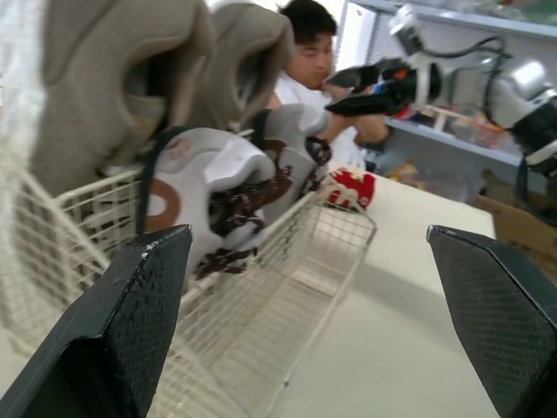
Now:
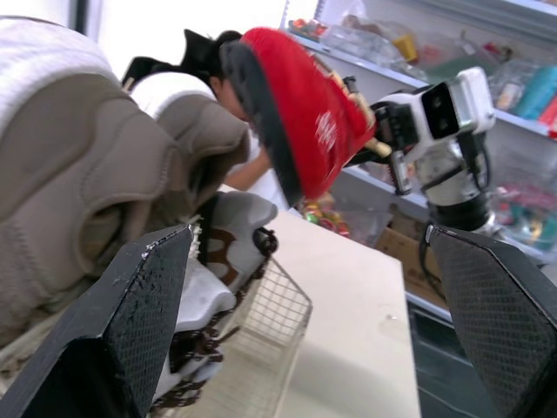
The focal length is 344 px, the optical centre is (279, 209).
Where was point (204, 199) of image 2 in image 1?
[254, 109]
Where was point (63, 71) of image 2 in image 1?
out of view
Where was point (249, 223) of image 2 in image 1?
[299, 129]
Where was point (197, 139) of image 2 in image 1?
[238, 36]
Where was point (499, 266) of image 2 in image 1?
on the gripper
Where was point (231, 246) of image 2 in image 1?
[282, 154]
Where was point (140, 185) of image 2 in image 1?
[167, 32]
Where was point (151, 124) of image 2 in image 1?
out of view
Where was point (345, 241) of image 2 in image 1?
[426, 194]
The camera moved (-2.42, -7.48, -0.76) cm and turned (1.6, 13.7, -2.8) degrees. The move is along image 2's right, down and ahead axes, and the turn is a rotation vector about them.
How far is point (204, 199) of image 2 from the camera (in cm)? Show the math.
Match in image 1: (254, 109)
Lens distortion: small
Without the rotation = (254, 109) rotated by (-1.6, -13.7, 2.8) degrees = (174, 112)
Disparity in y = 112 - 199 = -87 px
Pixels from centre = 112 - 209 = -97 px
Depth = (focal length · move down - pixels from centre · move ahead) / disparity = (344 · (-7.48) - (-97) · (-0.76)) / (-87) = (-2573.12 - 73.72) / (-87) = -2646.84 / (-87) = 30.4 cm
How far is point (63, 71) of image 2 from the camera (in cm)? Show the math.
Match in image 1: out of view, so can't triangulate
Depth by eye ≈ 15.3 cm
